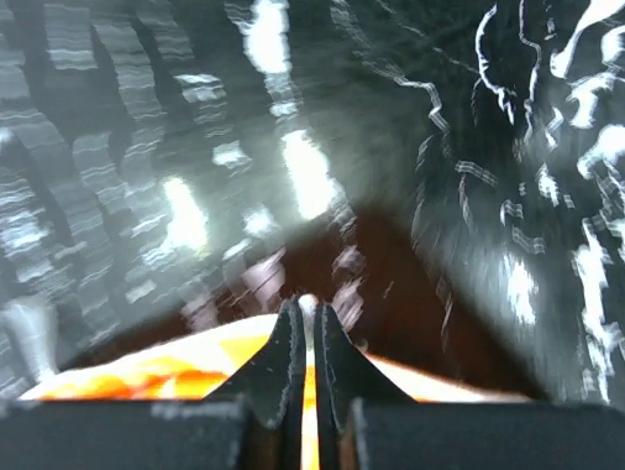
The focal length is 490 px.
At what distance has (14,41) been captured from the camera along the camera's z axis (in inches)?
9.44

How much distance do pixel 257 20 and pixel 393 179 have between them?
86 mm

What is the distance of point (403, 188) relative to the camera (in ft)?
0.675

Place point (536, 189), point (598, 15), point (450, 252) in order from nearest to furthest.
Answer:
point (598, 15) → point (536, 189) → point (450, 252)

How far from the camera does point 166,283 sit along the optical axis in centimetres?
26.6

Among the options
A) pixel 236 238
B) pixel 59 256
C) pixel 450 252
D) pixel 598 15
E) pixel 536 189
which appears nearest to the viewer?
pixel 598 15

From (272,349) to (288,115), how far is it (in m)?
0.131

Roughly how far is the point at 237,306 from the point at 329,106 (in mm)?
115

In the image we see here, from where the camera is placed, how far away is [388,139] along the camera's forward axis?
0.200 meters

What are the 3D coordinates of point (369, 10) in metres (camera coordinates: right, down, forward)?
(0.022, -0.085, 0.185)

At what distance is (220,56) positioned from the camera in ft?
0.688

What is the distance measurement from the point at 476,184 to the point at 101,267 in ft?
0.682

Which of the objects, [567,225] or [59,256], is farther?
[59,256]

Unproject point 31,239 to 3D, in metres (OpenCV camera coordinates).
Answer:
(-0.167, 0.003, 0.287)

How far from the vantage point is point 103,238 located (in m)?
0.269

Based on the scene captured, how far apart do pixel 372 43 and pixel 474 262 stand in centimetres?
10.0

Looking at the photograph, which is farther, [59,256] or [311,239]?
[59,256]

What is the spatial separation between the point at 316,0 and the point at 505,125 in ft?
0.286

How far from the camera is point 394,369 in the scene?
0.239m

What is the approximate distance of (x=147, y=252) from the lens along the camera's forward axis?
0.862 ft

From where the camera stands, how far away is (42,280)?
0.973ft

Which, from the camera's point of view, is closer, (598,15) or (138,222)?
(598,15)

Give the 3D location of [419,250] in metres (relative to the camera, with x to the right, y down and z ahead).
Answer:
(0.047, 0.007, 0.214)
